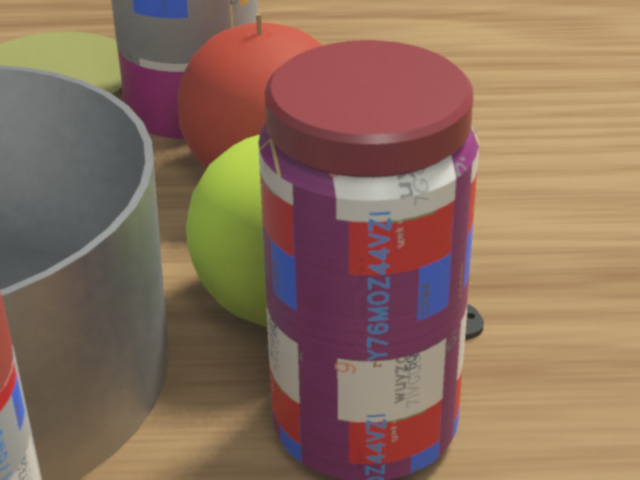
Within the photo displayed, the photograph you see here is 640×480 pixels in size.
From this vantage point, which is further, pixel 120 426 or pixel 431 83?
pixel 120 426

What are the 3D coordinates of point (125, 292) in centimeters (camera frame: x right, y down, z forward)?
(-6.8, 1.8, 42.3)

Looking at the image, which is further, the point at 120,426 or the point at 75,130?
the point at 75,130

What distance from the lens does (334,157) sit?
1.169ft

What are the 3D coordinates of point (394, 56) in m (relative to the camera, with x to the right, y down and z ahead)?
(0.024, -0.060, 0.392)

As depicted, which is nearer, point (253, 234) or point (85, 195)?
point (253, 234)

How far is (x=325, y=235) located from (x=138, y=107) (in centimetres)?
29.2

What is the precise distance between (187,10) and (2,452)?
0.324 m

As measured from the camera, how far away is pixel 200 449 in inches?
17.83

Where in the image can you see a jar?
(367, 254)

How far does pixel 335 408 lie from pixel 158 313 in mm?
88

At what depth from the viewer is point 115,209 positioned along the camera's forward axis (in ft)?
1.681

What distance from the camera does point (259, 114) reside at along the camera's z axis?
0.547 metres

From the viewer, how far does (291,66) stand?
387mm

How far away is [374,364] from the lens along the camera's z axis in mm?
398

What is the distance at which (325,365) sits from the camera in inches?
15.85

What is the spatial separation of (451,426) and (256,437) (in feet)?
0.245

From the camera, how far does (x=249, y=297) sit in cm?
47.2
